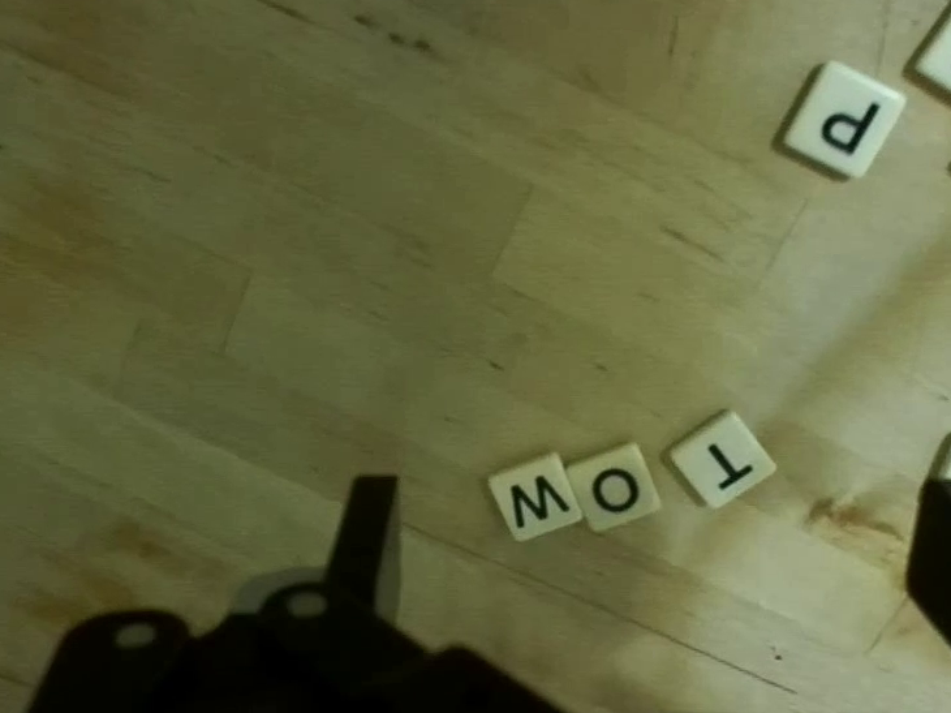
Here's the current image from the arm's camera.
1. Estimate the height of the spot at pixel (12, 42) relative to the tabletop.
about 0.0in
